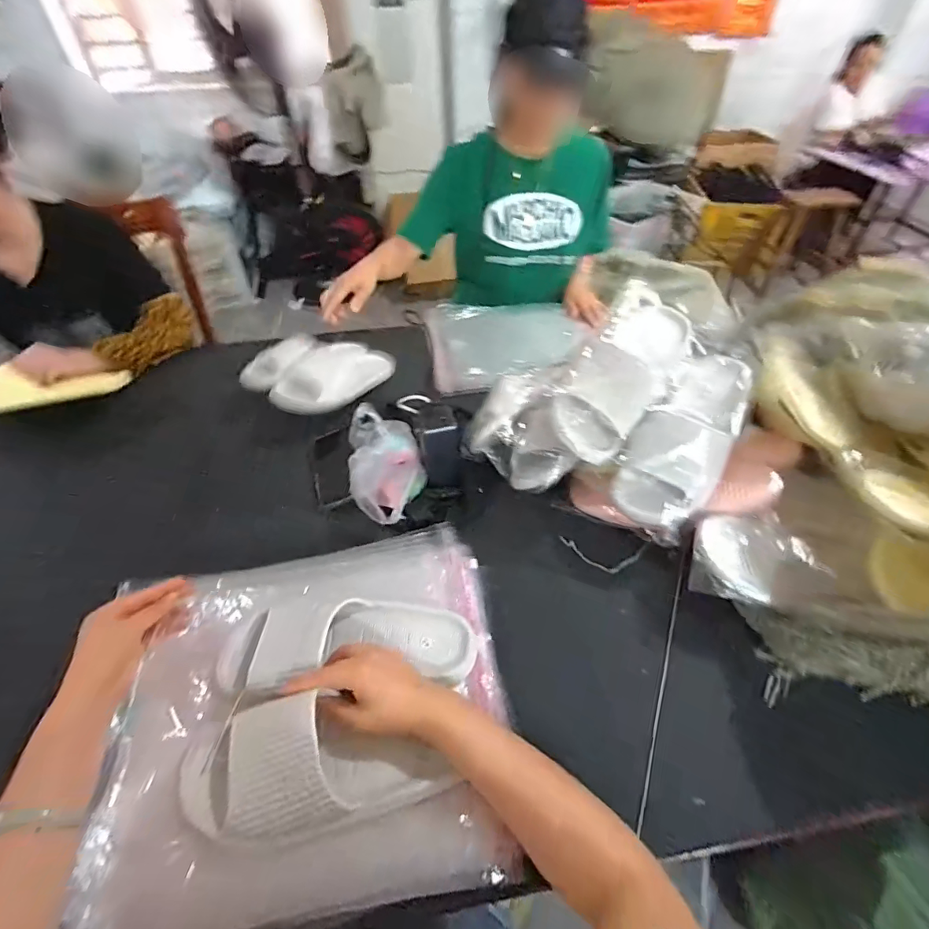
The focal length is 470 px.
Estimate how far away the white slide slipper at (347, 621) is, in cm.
51.6
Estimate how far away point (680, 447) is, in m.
0.543
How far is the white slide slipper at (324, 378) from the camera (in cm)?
84.6
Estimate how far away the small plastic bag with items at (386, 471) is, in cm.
68.3
